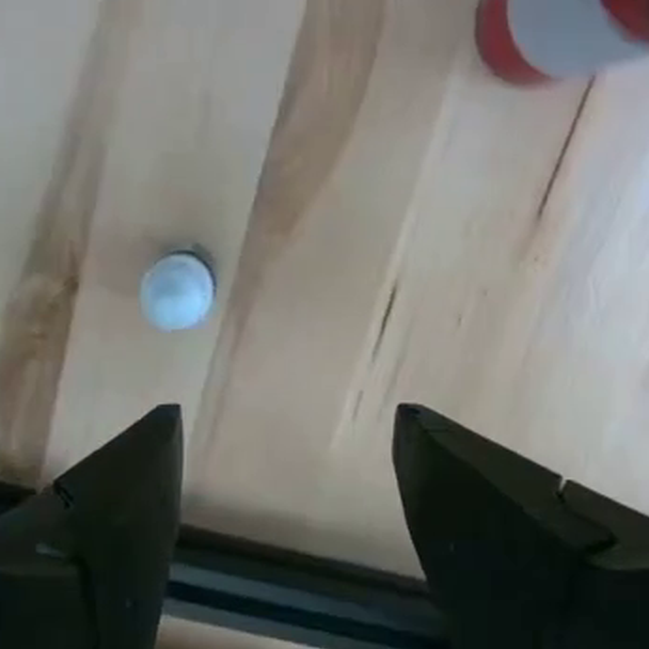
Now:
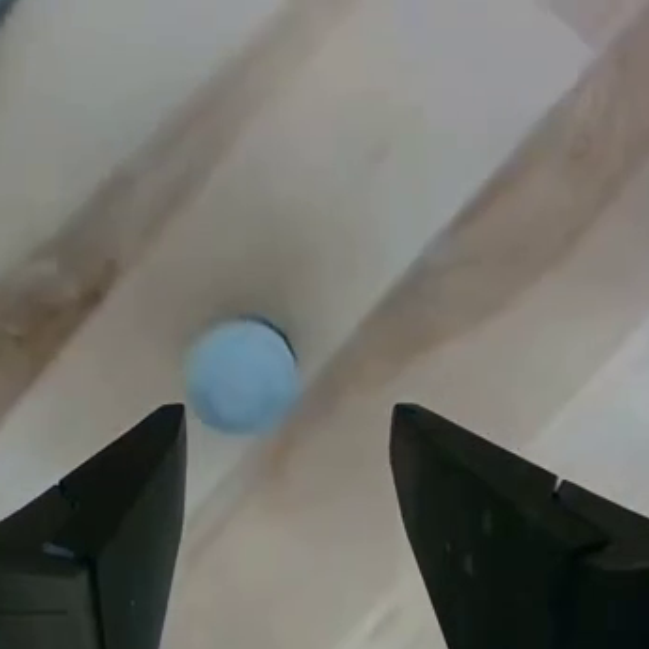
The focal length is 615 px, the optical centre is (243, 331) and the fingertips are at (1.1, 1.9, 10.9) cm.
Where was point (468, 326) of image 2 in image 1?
[319, 186]
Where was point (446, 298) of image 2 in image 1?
[296, 176]
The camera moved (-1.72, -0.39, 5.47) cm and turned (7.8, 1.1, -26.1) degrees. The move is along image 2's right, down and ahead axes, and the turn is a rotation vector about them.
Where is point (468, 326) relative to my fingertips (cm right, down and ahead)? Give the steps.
Match in image 1: (319, 186)
Lens distortion: small
Corrected for the turn = (319, 186) rotated by (-7.8, -1.1, 26.1) degrees = (342, 314)
Shift in x = 342 - 468 = -126 px
Pixels from centre = 342 - 243 = 99 px
Depth = (focal length * move right - pixels from centre * move ahead) / shift = (615 * (-1.72) - 99 * 5.47) / (-126) = (-1057.8 - 541.53) / (-126) = -1599.33 / (-126) = 12.7 cm
Right of the camera = (x - centre x) * depth / focal length = (468 - 243) * 12.7 / 615 = 4.6 cm
Down from the camera = (y - centre y) * depth / focal length = (326 - 331) * 12.7 / 615 = -0.1 cm
Offset = (right, down, depth) - fingertips = (4.6, -0.1, 12.7) - (1.1, 1.9, 10.9) = (3.5, -2.0, 1.8) cm
Is that point where the fingertips would close? no
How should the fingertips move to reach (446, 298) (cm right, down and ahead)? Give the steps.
Match in image 1: (296, 176)
Lens distortion: small
Corrected for the turn = (296, 176) rotated by (-7.8, -1.1, 26.1) degrees = (326, 295)
Shift in x = 326 - 446 = -120 px
Pixels from centre = 326 - 243 = 83 px
Depth = (focal length * move right - pixels from centre * move ahead) / shift = (615 * (-1.72) - 83 * 5.47) / (-120) = (-1057.8 - 454.01) / (-120) = -1511.81 / (-120) = 12.6 cm
Right of the camera = (x - centre x) * depth / focal length = (446 - 243) * 12.6 / 615 = 4.2 cm
Down from the camera = (y - centre y) * depth / focal length = (298 - 331) * 12.6 / 615 = -0.7 cm
Offset = (right, down, depth) - fingertips = (4.2, -0.7, 12.6) - (1.1, 1.9, 10.9) = (3.1, -2.6, 1.7) cm
Is that point where the fingertips would close? no
